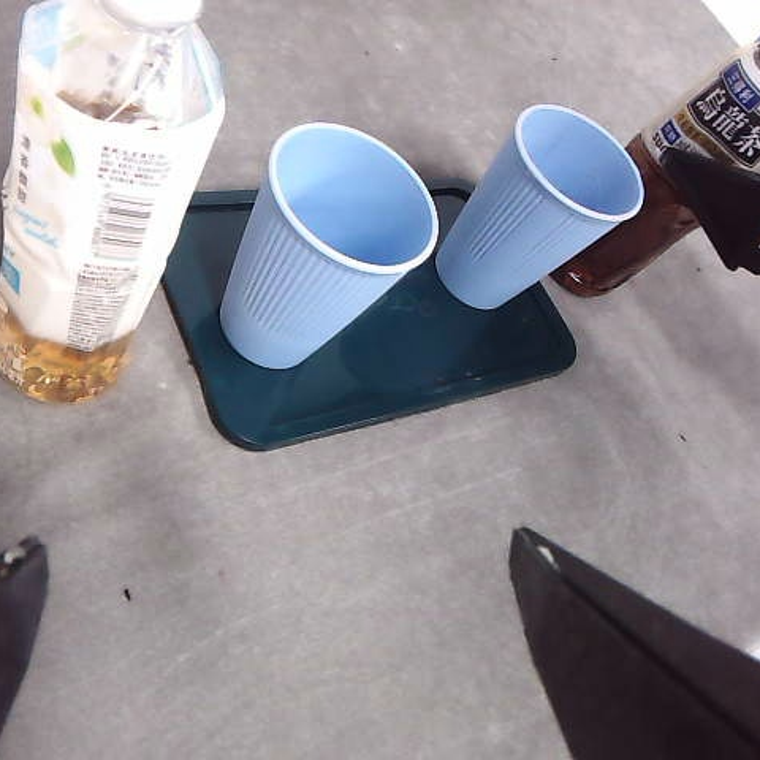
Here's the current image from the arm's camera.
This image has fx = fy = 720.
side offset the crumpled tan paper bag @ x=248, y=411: crumpled tan paper bag not found
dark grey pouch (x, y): not in frame
